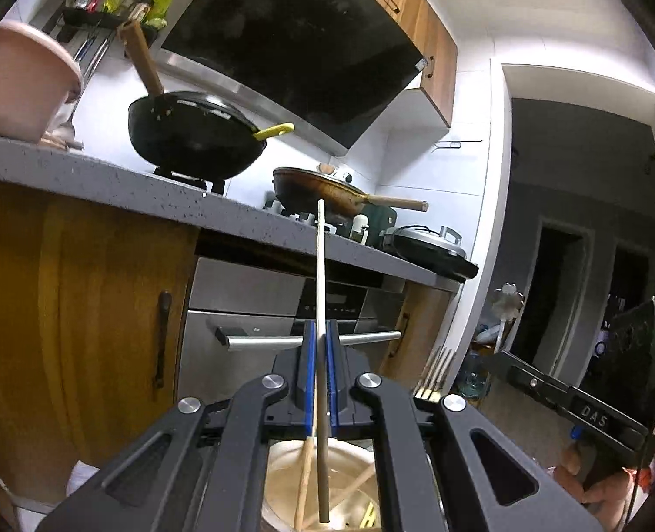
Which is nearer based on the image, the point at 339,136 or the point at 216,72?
the point at 216,72

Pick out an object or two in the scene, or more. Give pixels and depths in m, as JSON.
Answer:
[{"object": "oven", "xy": [255, 309], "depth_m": 0.413}, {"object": "counter", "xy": [103, 175], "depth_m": 0.195}, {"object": "black wok", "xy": [196, 132], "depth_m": 0.412}]

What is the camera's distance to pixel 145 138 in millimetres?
395

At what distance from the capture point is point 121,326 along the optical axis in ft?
0.866

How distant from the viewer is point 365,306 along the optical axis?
0.625m

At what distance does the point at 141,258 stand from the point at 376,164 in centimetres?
134.6

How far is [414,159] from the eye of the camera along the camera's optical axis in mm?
1284

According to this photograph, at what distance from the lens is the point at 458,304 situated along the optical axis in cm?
103.2

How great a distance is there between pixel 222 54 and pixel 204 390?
935 millimetres

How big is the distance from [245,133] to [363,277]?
41.9cm

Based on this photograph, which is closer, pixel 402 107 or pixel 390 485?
pixel 390 485

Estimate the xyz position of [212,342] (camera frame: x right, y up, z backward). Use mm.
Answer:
(-174, -117, -369)

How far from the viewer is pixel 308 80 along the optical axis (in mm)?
812

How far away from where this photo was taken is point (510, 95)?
106.7cm

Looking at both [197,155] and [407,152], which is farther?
[407,152]

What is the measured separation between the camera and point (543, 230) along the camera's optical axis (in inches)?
103.16

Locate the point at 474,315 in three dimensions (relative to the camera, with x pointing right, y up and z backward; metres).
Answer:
(0.660, -0.221, -1.060)

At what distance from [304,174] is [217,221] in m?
0.469
